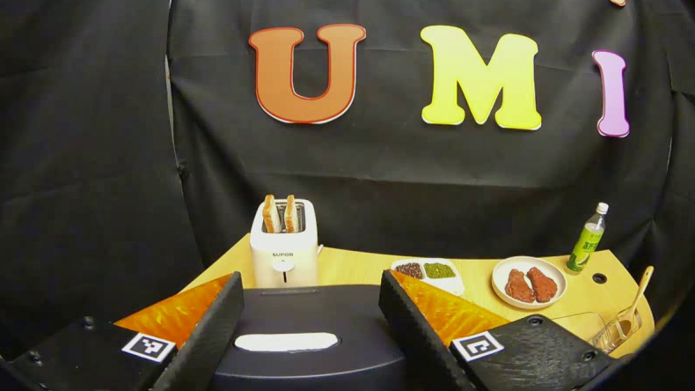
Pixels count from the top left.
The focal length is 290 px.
In the real scene, the rice cooker lid at <309, 359> and the surface at <139, 31> are separated by 945 millimeters, point to point.
From where the picture was taken, the surface at <287, 355> is about 109 millimeters away.
Of the surface at <310, 171> and the rice cooker lid at <309, 359>, the shallower in depth is the rice cooker lid at <309, 359>.
The z-distance from the camera to the surface at <169, 304> is 101 millimeters.
